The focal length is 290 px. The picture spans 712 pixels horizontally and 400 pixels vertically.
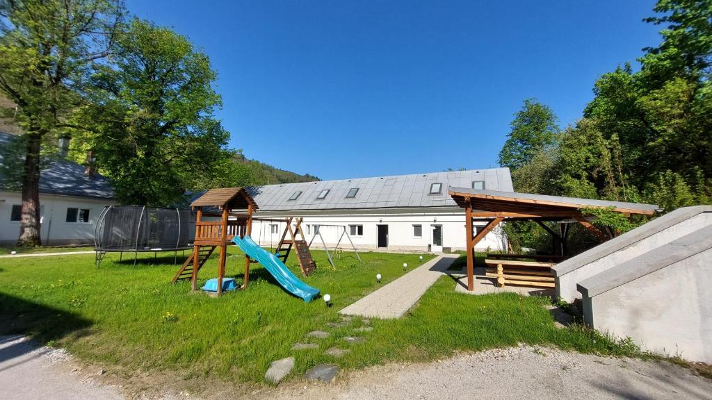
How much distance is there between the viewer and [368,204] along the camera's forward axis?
23.9 meters

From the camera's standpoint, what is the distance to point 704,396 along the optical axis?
9.87 ft

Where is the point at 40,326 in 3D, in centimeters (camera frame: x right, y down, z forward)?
(-556, 223, 510)

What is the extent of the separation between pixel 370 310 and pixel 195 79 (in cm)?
2249

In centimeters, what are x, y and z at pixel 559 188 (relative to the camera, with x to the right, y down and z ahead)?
(1407, -79, 1998)

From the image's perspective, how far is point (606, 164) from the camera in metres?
14.4

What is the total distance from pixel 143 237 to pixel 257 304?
33.5 ft

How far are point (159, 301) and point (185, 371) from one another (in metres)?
3.78

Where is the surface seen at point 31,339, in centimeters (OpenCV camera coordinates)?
(-519, 223, 462)

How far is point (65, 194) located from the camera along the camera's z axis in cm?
2050

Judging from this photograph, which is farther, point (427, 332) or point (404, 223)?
point (404, 223)

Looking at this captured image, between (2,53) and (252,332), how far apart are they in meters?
22.2

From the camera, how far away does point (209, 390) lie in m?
3.20

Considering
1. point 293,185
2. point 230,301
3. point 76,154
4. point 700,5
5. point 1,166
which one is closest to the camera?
point 230,301

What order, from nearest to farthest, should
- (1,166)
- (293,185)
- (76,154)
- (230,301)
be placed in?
(230,301) < (1,166) < (76,154) < (293,185)

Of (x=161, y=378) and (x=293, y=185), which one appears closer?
(x=161, y=378)

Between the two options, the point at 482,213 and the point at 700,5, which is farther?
the point at 700,5

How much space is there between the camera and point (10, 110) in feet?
53.7

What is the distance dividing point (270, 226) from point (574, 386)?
26.2m

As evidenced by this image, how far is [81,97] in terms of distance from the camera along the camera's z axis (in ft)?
57.1

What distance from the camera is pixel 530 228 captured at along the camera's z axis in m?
18.1

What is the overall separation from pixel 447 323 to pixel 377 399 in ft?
8.42

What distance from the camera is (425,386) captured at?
3223 millimetres
